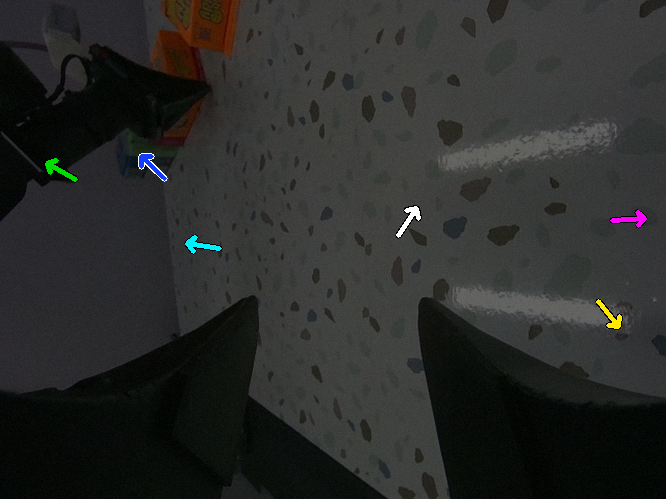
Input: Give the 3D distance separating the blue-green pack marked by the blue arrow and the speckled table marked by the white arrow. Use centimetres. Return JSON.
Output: {"result_cm": 55.7}
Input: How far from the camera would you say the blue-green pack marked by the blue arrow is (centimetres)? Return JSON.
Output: {"result_cm": 66.0}
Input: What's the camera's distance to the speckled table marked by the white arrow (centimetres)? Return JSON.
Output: {"result_cm": 26.9}
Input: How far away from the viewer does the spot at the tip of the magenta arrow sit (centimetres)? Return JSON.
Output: {"result_cm": 16.8}
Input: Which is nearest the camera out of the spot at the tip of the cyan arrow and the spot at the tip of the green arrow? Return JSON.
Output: {"result": "spot at the tip of the green arrow"}
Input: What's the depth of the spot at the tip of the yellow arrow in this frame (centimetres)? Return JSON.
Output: {"result_cm": 18.1}
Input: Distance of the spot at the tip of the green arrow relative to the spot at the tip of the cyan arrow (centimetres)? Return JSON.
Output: {"result_cm": 28.8}
